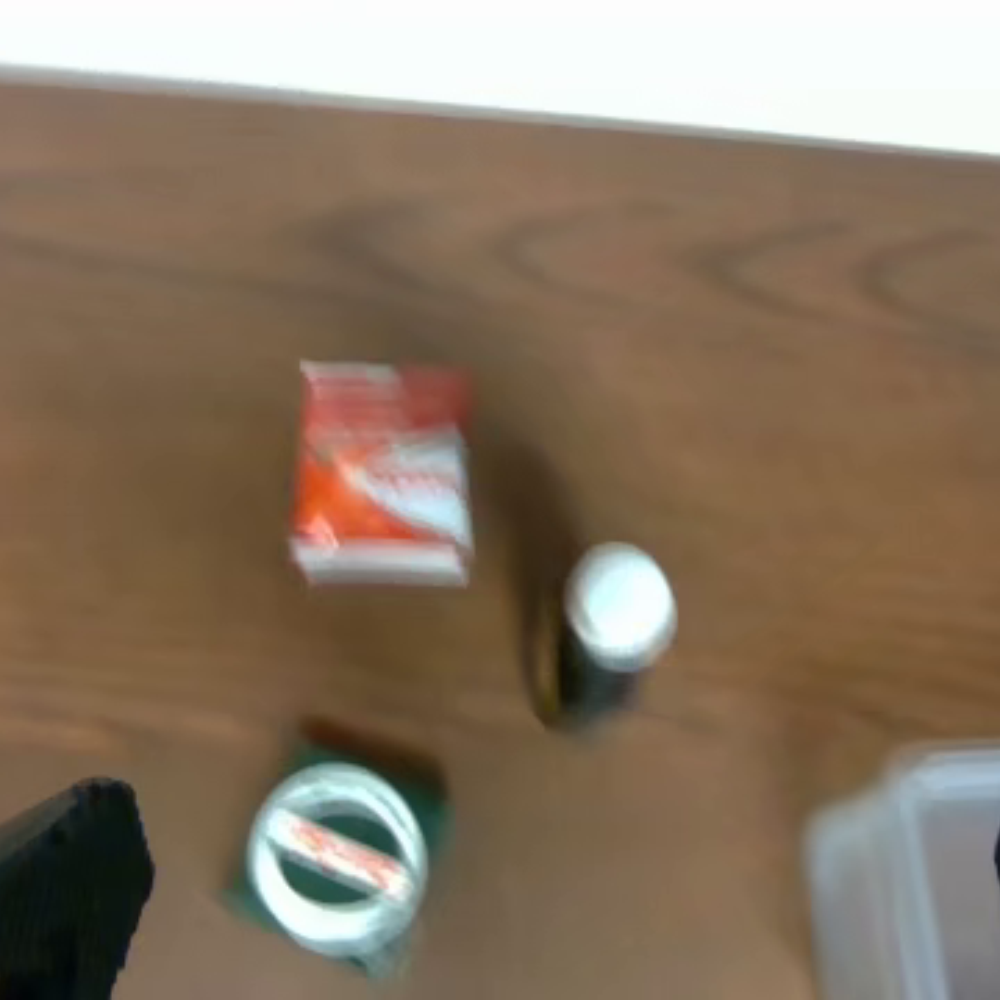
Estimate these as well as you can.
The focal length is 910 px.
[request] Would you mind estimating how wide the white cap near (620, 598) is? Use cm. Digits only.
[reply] 3.7
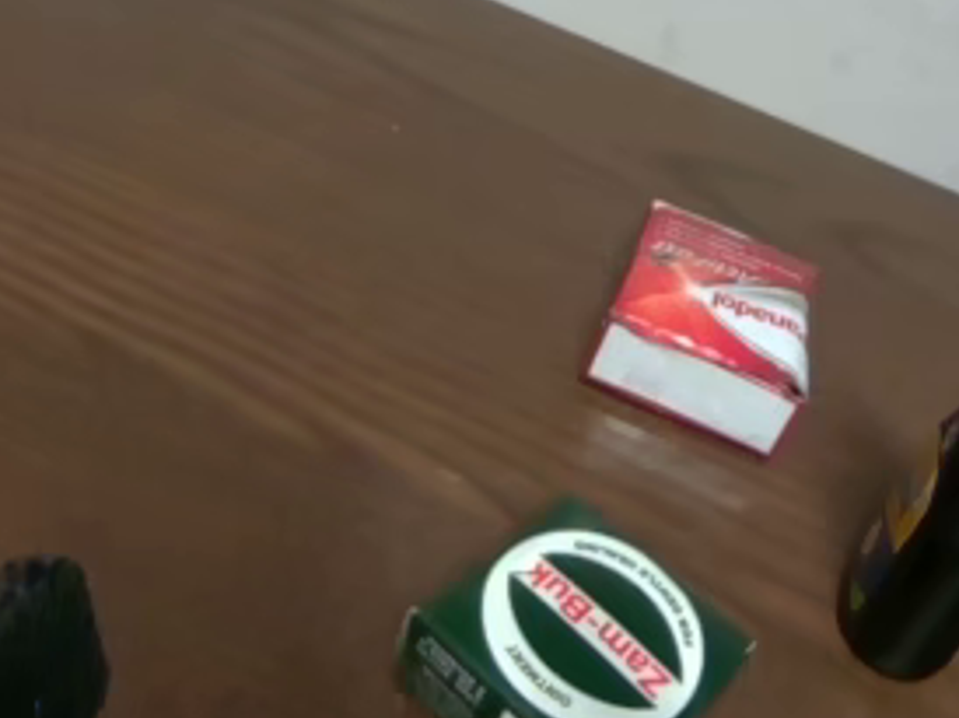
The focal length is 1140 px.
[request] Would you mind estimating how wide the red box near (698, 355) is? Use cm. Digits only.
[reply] 6.5
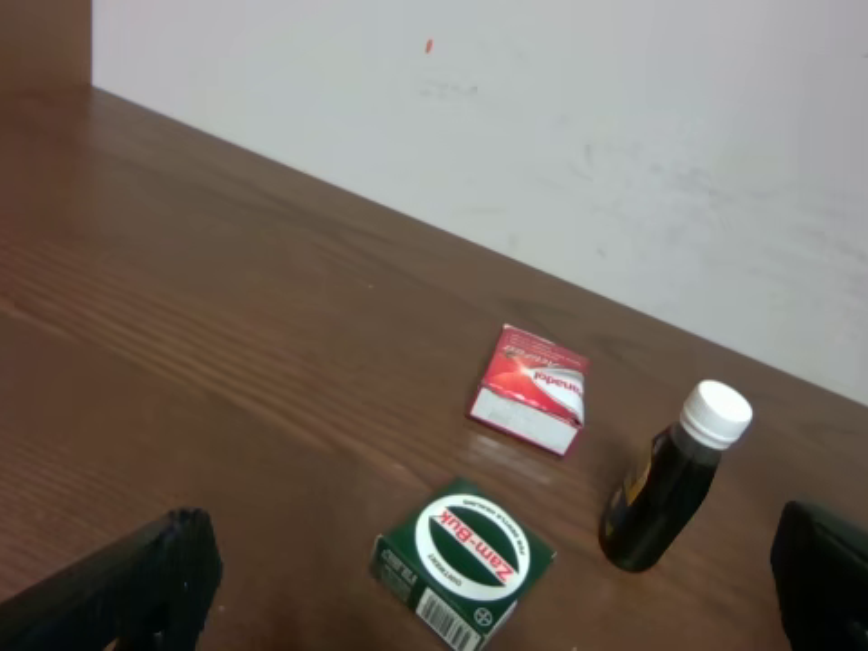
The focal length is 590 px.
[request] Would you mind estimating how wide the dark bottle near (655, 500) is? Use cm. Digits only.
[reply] 3.3
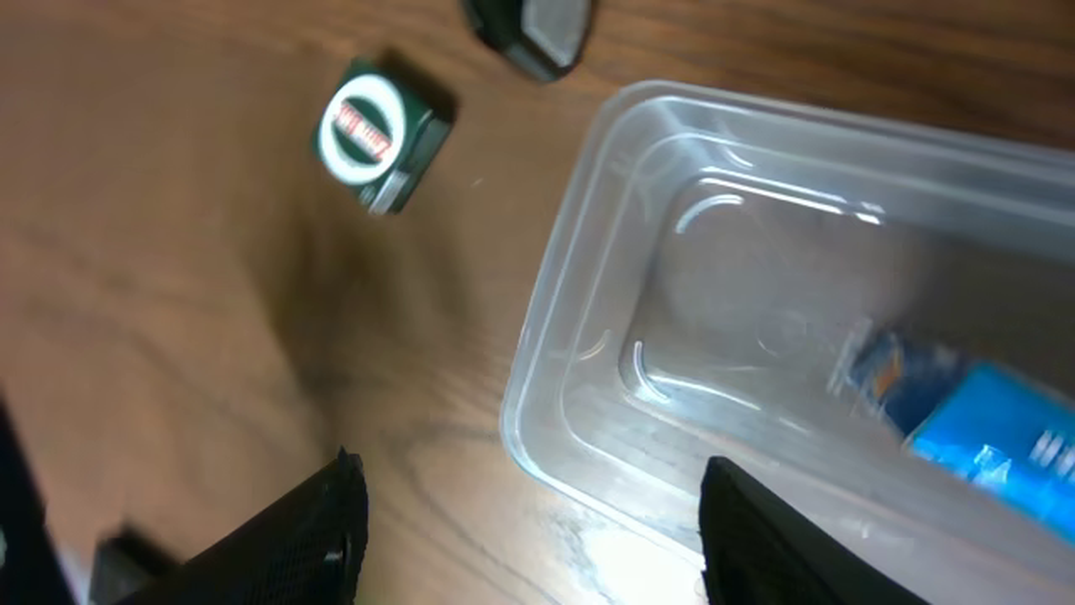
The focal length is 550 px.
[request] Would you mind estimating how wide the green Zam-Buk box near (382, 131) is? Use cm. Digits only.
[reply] 6.2
